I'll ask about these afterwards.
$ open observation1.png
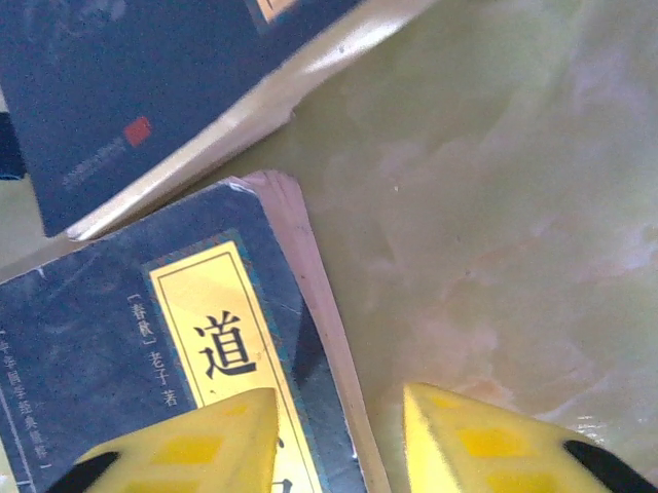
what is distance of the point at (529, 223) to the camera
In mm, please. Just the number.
91
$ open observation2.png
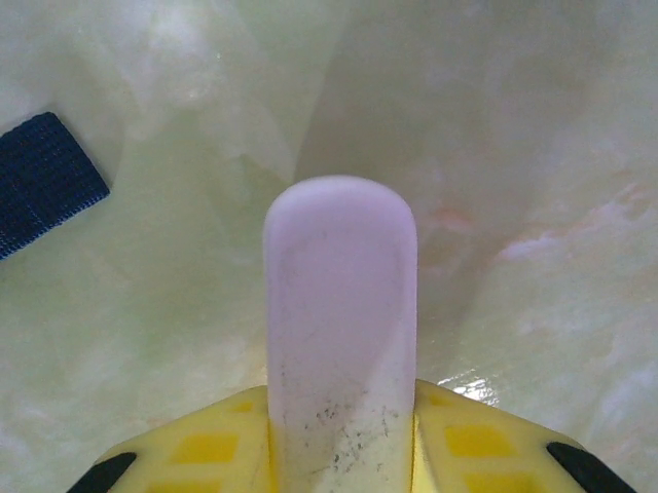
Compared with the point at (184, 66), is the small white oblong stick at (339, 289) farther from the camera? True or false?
False
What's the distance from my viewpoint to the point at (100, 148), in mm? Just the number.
102
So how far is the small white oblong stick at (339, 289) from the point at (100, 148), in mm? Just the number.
76
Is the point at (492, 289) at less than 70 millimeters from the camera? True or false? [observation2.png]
False
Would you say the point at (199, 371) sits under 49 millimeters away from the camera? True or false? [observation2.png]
False
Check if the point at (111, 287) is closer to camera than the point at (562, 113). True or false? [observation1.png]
False
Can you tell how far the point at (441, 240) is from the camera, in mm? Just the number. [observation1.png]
97
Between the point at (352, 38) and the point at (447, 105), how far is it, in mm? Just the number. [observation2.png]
29
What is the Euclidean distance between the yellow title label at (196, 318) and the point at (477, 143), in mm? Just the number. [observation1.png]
81
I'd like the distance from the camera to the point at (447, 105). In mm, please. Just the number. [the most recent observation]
102
